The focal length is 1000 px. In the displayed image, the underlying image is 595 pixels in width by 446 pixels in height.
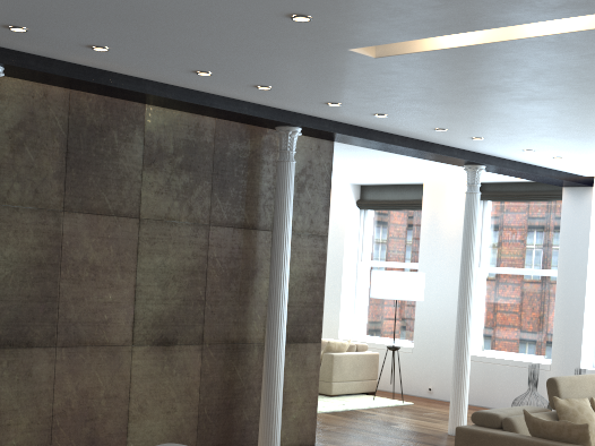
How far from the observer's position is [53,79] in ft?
22.8

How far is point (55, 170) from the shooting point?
286 inches

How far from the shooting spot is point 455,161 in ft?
34.8

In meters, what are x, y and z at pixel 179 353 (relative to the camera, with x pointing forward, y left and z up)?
(8.18, 0.97, -1.08)

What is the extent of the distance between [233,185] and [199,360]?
60.0 inches

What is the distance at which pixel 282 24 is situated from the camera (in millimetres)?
5506

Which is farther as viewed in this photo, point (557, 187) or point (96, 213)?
point (557, 187)

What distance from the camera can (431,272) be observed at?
1401 centimetres

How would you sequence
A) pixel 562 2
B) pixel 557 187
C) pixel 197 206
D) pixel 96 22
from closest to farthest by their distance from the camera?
pixel 562 2
pixel 96 22
pixel 197 206
pixel 557 187

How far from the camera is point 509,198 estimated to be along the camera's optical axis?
13563mm

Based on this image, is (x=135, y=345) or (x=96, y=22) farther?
(x=135, y=345)

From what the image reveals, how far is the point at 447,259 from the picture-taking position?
13.9 m

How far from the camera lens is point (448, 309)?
13.8 metres

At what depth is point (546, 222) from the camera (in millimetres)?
13325

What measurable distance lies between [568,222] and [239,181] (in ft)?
18.4

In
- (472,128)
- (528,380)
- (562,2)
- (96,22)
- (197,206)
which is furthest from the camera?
(528,380)

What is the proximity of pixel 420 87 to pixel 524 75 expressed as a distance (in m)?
0.84

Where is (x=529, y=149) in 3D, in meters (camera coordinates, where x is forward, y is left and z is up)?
(10.20, -2.30, 0.71)

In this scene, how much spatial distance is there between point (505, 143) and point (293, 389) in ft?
10.2

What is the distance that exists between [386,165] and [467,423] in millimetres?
3235

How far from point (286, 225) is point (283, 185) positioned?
35cm

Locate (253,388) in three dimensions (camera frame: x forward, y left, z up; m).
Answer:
(8.83, 0.39, -1.47)

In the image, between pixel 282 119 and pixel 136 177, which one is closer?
pixel 136 177
